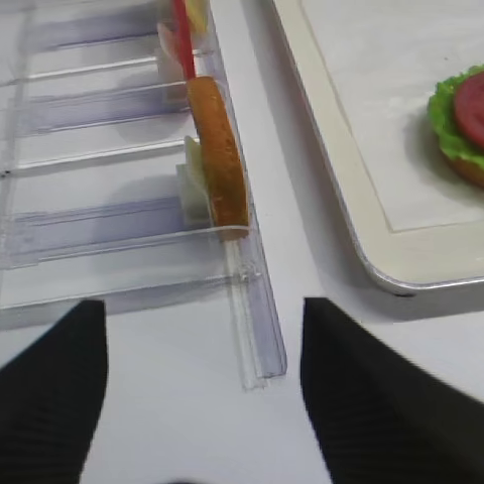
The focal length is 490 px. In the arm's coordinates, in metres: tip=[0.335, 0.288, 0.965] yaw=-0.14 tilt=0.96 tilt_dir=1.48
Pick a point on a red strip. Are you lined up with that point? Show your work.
Red strip: pixel (187, 61)
Where the gripper would land if lowered vertically: (222, 447)
Offset right in the picture ≈ -0.015 m
Offset up in the picture ≈ 0.242 m
Picture right, in the arm's axes = (cos(yaw), sin(yaw)) = (cos(-0.14), sin(-0.14)) = (0.990, -0.140)
Picture up, in the arm's axes = (-sin(yaw), cos(yaw)) = (0.140, 0.990)
Move = offset right × picture right + offset up × picture up = -0.015 × (0.990, -0.140) + 0.242 × (0.140, 0.990) = (0.019, 0.242) m
Target = tip + move = (0.335, 0.288) + (0.019, 0.242) = (0.354, 0.530) m
Length of the move = √(0.019² + 0.242²) = 0.243 m
Lined up (within 0.02 m)? 0.243 ≥ 0.02, so no
